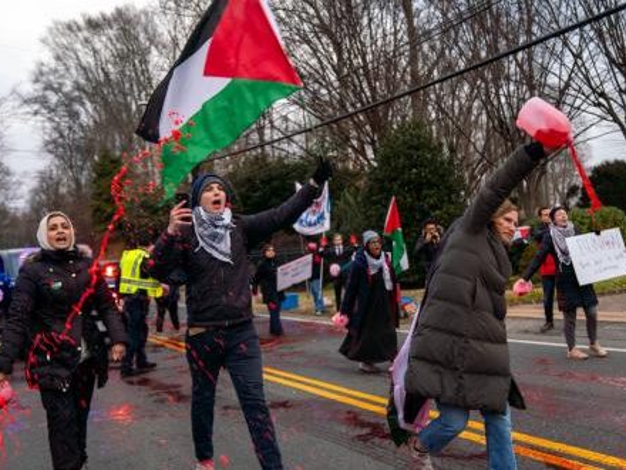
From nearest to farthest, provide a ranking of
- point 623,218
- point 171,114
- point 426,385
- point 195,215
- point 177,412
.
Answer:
point 426,385 → point 195,215 → point 171,114 → point 177,412 → point 623,218

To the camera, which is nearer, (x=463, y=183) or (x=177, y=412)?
(x=177, y=412)

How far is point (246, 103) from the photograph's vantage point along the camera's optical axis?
488 centimetres

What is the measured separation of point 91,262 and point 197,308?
40.3 inches

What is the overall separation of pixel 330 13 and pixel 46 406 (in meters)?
18.0

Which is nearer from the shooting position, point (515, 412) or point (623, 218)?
point (515, 412)

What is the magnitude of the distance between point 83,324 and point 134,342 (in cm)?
491

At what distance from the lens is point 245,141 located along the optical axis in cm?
2900

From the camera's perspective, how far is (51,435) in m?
4.19

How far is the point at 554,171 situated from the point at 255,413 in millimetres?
54267

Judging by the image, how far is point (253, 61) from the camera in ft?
16.2

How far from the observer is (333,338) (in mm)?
11256

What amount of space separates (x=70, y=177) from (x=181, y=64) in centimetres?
4848

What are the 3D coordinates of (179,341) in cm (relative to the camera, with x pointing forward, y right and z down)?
(1250, -250, 200)

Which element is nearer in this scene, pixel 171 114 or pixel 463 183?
pixel 171 114

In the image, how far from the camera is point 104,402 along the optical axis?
7.35m

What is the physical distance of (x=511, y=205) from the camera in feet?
12.0

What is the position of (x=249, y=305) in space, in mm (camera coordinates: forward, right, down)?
(4146, -396, 443)

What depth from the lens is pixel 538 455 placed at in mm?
4435

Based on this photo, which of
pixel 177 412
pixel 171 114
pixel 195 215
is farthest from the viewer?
pixel 177 412

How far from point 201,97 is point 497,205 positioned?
8.30 ft

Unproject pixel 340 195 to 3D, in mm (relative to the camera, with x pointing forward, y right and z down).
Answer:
(25058, 1070, -1499)

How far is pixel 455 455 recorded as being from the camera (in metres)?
4.55
